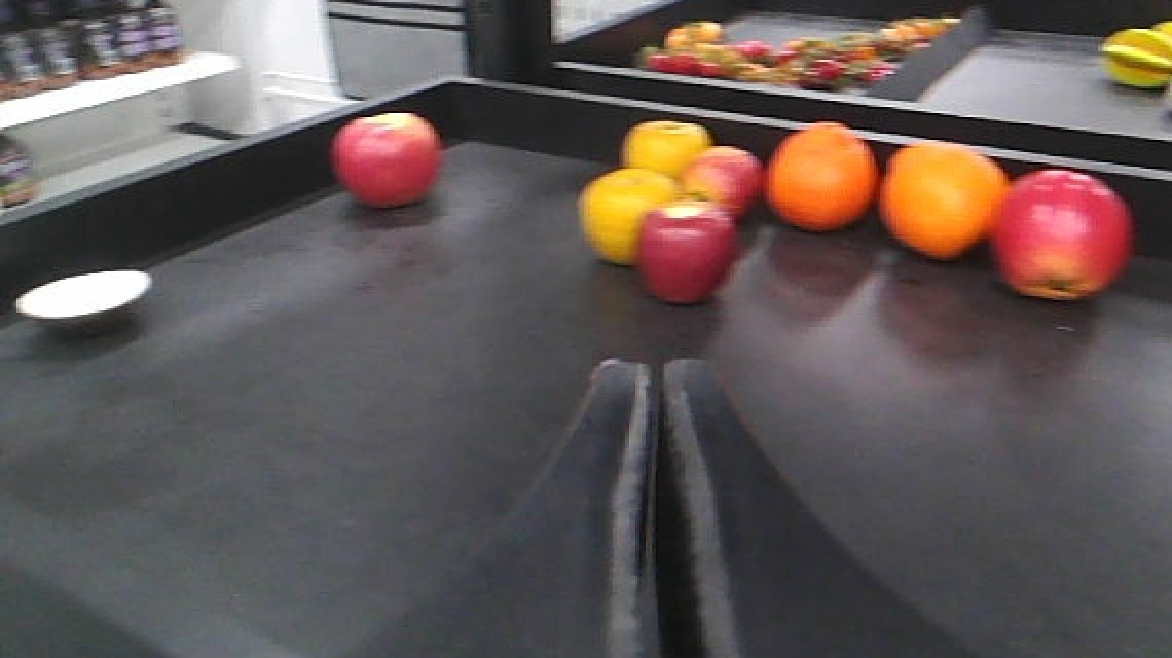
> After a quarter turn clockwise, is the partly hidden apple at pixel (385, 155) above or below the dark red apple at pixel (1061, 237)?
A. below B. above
B
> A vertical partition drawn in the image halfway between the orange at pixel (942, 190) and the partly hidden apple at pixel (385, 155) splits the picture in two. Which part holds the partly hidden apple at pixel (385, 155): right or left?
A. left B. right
A
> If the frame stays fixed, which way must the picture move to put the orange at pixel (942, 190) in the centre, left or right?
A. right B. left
B
